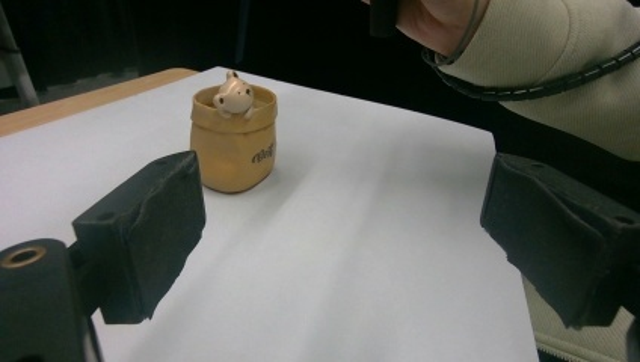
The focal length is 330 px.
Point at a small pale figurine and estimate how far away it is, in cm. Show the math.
Location: (234, 97)
Edges: (233, 71), (233, 113)
Size in pixels = 113 - 71 = 42 px
True size ≈ 3.4 cm
Distance from the camera = focal length × true size / size in pixels = 330 × 3.4 / 42 = 26.7 cm
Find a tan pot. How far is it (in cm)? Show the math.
Location: (234, 139)
Edges: (190, 139), (275, 139)
Size in pixels = 275 - 190 = 85 px
True size ≈ 7.5 cm
Distance from the camera = focal length × true size / size in pixels = 330 × 7.5 / 85 = 29.1 cm
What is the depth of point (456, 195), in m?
0.348
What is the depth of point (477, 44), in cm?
26.5
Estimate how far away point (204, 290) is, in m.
0.214
